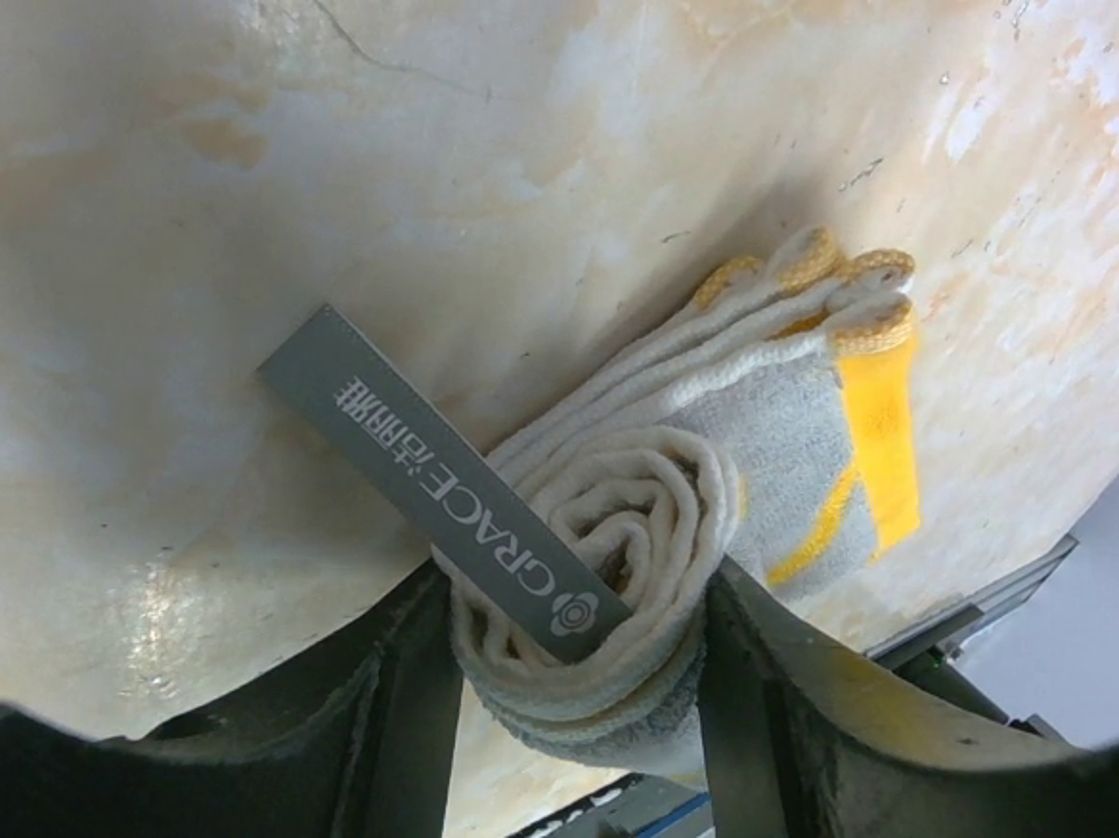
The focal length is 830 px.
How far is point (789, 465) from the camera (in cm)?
16.3
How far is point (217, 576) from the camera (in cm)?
11.7
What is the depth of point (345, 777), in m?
0.07
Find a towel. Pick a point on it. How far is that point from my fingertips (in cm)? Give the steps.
Where the fingertips would meet: at (574, 566), depth ≈ 14.9 cm
Towel: at (720, 448), depth ≈ 13.5 cm
Forward = object depth - fingertip depth = 13.5 - 14.9 = -1.4 cm
Right of the fingertips ≈ 2.4 cm
Down from the fingertips ≈ -2.1 cm
Straight-line distance = √(forward² + right² + down²) = √((-1.4)² + 2.4² + (-2.1)²) = 3.5 cm
